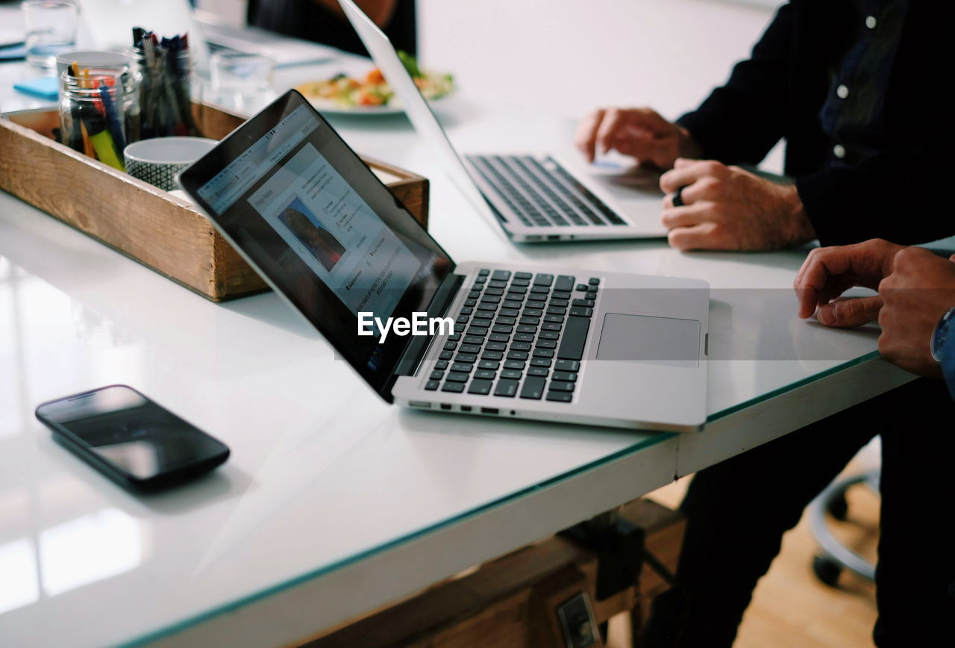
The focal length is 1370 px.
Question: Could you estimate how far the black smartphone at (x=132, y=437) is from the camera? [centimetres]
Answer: roughly 91.7 cm

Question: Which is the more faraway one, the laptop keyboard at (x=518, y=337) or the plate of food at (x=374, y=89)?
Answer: the plate of food

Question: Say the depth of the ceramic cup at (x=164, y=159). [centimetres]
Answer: roughly 126.8 cm

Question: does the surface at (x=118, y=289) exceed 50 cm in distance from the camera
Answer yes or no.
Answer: yes

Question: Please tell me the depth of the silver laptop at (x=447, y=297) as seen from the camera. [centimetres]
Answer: roughly 110.0 cm

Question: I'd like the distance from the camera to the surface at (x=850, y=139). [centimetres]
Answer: roughly 151.5 cm

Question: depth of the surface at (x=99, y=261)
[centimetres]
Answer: roughly 118.8 cm

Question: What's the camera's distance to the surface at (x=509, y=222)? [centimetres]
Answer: roughly 128.5 cm

